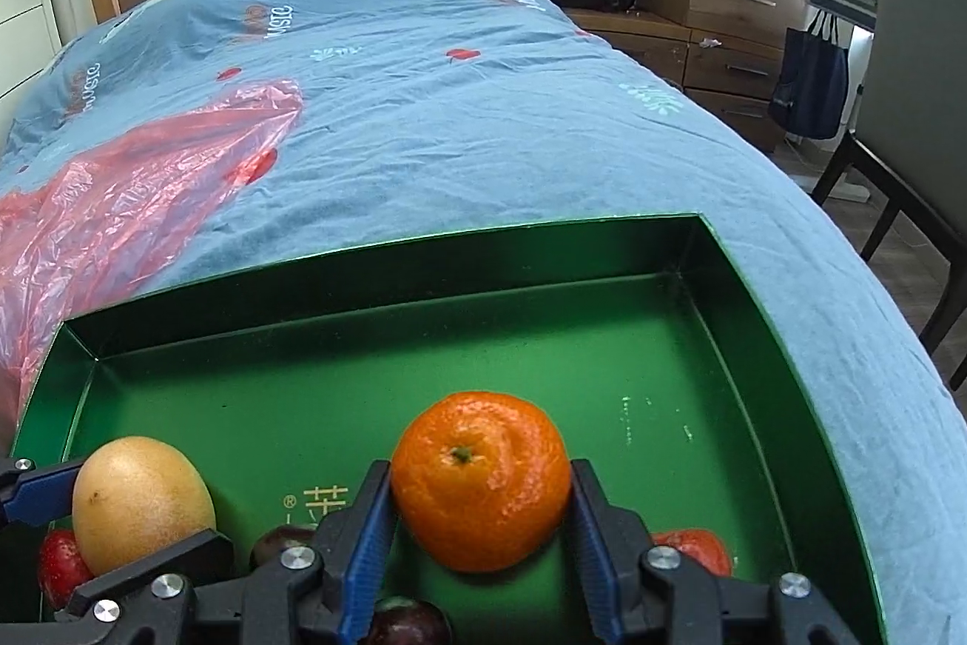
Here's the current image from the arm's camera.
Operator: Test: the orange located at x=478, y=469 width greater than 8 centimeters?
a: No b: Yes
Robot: a: No
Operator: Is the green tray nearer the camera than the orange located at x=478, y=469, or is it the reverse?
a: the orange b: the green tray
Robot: a: the orange
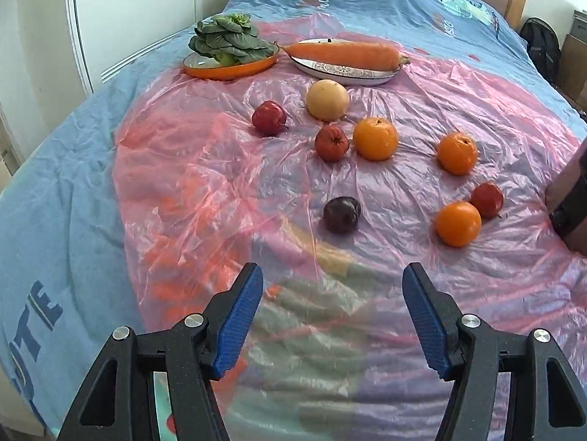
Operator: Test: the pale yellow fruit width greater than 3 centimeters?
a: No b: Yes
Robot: b: Yes
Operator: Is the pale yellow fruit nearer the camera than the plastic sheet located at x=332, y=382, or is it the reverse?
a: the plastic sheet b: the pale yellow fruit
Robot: a: the plastic sheet
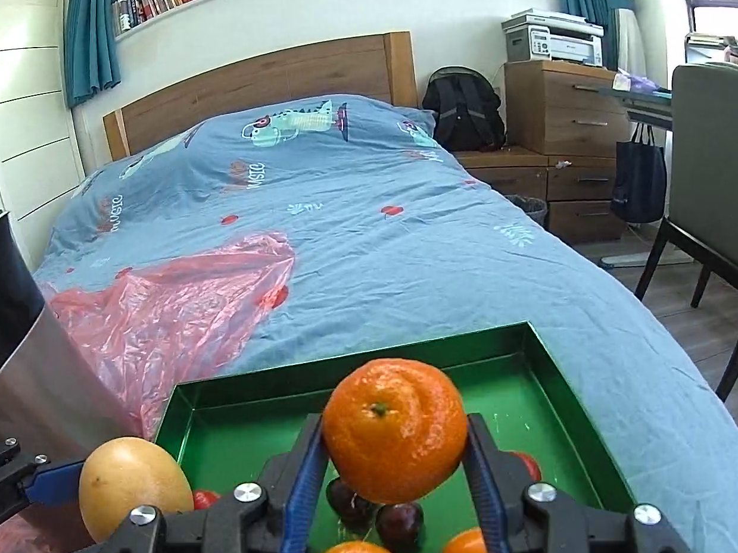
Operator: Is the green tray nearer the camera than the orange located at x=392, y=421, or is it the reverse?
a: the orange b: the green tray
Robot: a: the orange
